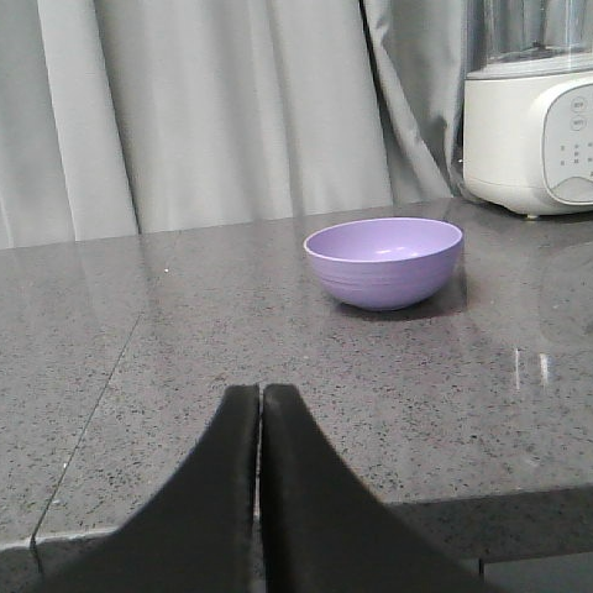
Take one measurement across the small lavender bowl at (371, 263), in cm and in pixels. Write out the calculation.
Real span ≈ 11.6 cm
Opposite edges: (310, 263), (455, 263)
Apparent span = 455 − 310 = 145 px
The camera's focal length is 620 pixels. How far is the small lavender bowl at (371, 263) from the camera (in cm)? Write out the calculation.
Depth = focal length × real span ÷ apparent span = 620 × 11.6 ÷ 145 = 49.6 cm
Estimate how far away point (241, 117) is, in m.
0.845
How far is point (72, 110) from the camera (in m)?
0.809
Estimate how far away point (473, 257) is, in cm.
64.1
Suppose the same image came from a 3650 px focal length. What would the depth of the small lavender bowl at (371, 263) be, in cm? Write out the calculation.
Depth = focal length × real span ÷ apparent span = 3650 × 11.6 ÷ 145 = 292.0 cm
